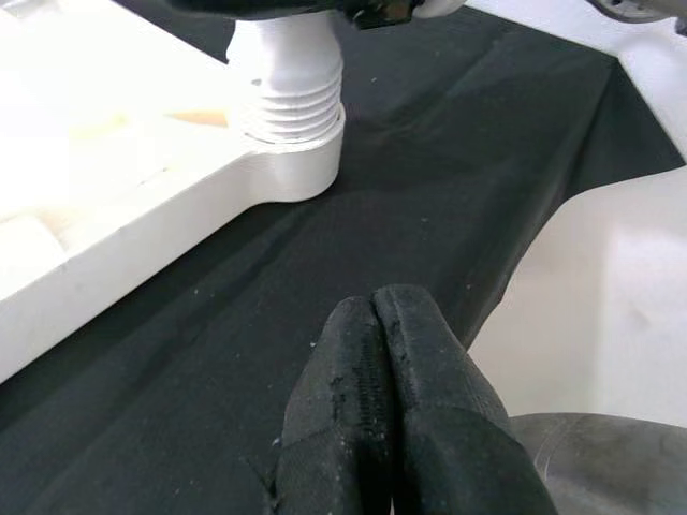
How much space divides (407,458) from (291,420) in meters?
0.019

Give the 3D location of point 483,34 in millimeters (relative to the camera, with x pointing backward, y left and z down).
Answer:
(-429, -134, -224)

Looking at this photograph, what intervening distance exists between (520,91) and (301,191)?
0.236 m

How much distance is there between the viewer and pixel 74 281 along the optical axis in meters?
0.194

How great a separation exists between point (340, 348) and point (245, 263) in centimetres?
18.1

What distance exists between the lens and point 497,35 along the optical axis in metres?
0.430

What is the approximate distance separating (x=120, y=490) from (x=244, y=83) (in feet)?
0.627

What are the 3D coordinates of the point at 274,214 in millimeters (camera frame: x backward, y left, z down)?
(-266, 45, -28)

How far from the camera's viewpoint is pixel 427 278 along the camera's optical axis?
0.833ft

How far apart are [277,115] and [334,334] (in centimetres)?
17.0

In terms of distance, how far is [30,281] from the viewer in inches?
7.07

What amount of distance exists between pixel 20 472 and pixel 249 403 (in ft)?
0.310

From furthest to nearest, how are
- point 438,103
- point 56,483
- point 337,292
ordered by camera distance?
point 438,103 → point 337,292 → point 56,483

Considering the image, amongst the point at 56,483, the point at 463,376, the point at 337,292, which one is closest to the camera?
the point at 463,376

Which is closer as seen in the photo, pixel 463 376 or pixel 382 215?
pixel 463 376

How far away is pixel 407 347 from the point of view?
0.073 metres

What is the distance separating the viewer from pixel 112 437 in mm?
190

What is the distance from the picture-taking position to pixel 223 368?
0.211 meters

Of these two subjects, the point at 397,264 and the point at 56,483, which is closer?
the point at 56,483

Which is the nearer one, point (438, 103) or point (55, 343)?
point (55, 343)

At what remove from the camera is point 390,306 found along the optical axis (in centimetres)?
8.5

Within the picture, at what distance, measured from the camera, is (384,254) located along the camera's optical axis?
260 millimetres

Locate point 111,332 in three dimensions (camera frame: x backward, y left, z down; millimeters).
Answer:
(-212, 116, 35)
